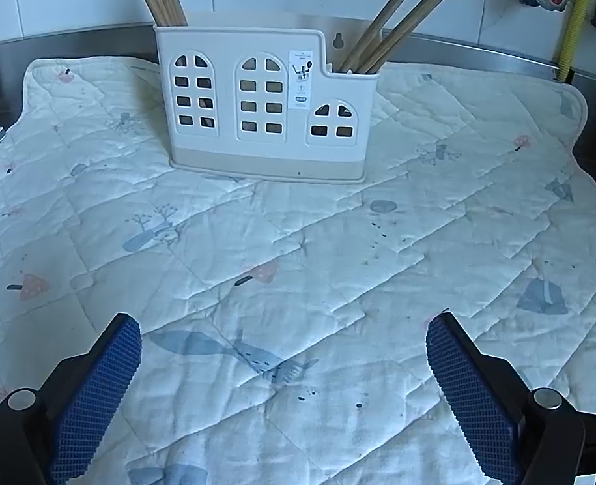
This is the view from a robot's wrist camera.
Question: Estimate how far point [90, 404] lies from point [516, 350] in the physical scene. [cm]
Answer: 25

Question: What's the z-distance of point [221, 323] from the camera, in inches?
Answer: 10

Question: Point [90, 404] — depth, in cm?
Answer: 8

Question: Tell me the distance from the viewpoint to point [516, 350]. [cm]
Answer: 23

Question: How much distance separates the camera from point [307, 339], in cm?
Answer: 24

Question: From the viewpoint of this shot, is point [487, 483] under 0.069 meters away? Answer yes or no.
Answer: No.

